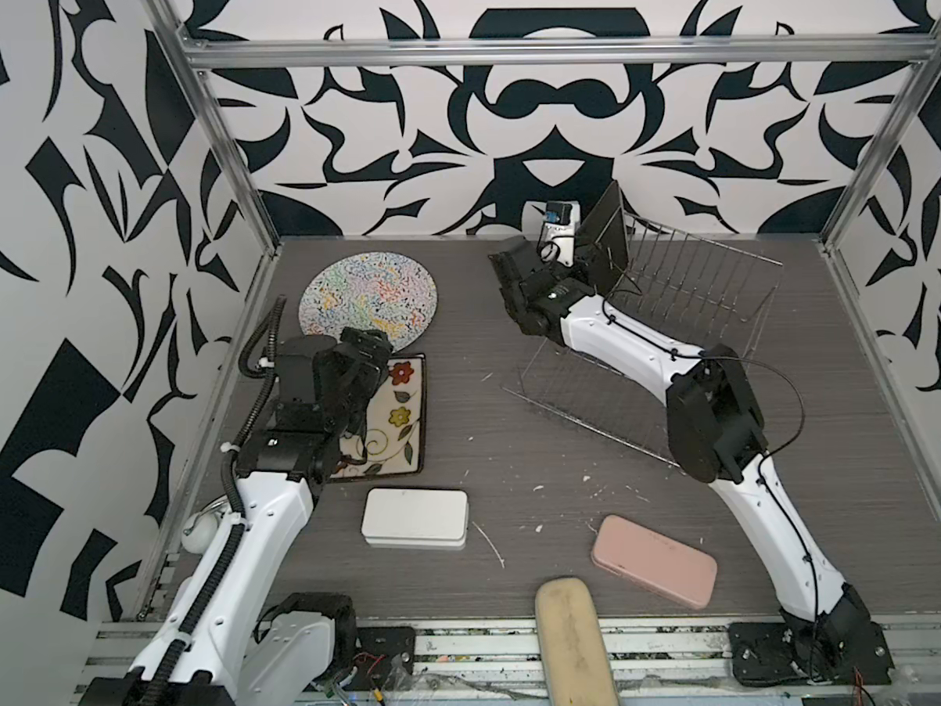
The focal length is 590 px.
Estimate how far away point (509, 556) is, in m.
0.839
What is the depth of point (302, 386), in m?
0.606
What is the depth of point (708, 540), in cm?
85.5
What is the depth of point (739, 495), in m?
0.637
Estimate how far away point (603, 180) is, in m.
1.165
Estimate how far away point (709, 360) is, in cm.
63.5
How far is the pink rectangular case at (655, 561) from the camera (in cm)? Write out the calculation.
Real span ≈ 7.9 cm
Opposite edges: (644, 589), (666, 533)
Span in the image = √((666 − 644)² + (589 − 533)²) = 60 px
Depth = focal length × real span ÷ span in the image = 590 × 7.9 ÷ 60 = 77.7 cm
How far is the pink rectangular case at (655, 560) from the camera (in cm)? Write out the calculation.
Real span ≈ 17.1 cm
Opposite edges: (594, 537), (716, 584)
Span in the image = √((716 − 594)² + (584 − 537)²) = 131 px
Depth = focal length × real span ÷ span in the image = 590 × 17.1 ÷ 131 = 77.0 cm
